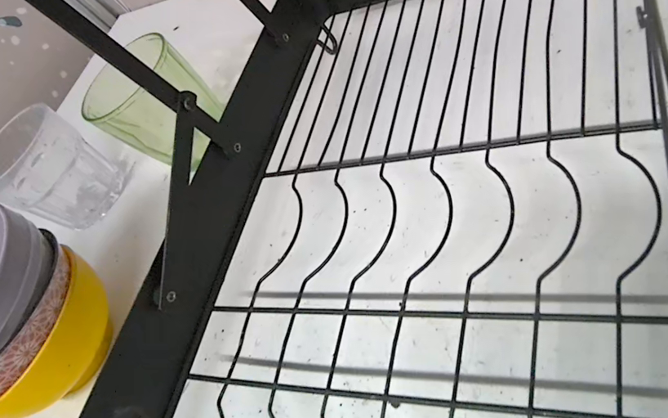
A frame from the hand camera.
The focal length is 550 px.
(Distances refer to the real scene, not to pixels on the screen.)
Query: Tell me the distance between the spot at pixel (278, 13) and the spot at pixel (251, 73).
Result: approx 55 mm
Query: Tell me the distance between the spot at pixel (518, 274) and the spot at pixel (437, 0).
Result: approx 225 mm
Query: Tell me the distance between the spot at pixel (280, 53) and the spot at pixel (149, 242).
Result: approx 187 mm
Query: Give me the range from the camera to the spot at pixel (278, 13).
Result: Approximately 414 mm.
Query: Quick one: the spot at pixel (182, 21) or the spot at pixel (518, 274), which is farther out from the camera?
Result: The more distant is the spot at pixel (182, 21).
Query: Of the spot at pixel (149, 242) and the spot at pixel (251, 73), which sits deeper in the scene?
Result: Farther: the spot at pixel (149, 242)
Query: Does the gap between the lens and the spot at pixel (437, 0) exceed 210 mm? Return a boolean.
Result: true
